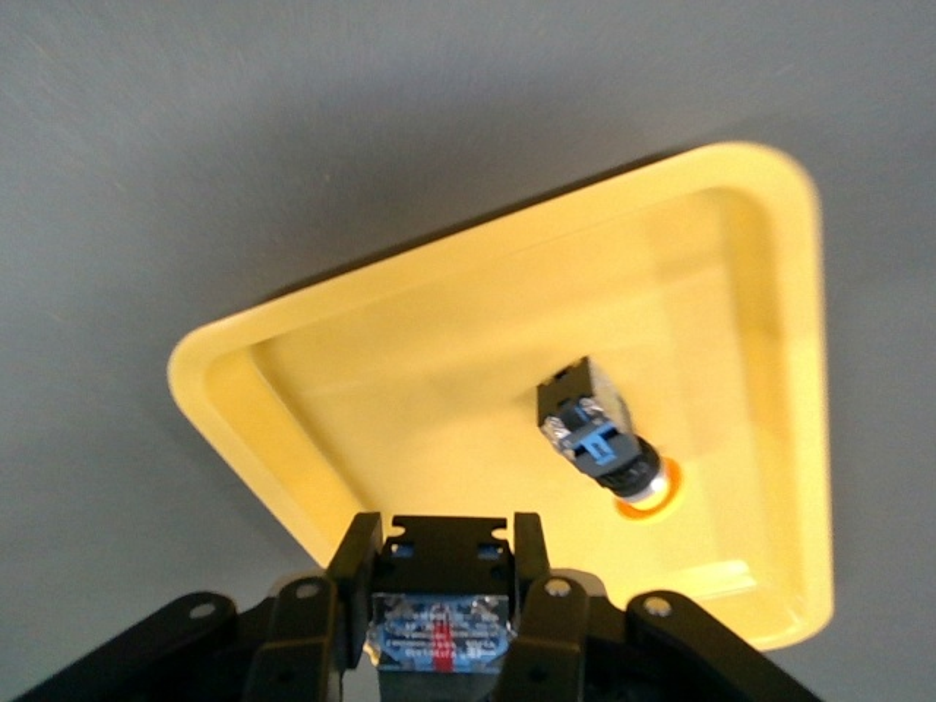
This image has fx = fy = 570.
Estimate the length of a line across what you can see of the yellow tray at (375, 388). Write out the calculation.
Physical span ≈ 28.1 cm
Edges: (185, 413), (824, 393)
Span in the image = √((824 - 185)² + (413 - 393)²) = 639 px
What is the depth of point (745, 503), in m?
0.328
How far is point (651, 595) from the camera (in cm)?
11.1
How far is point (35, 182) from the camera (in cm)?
22.8
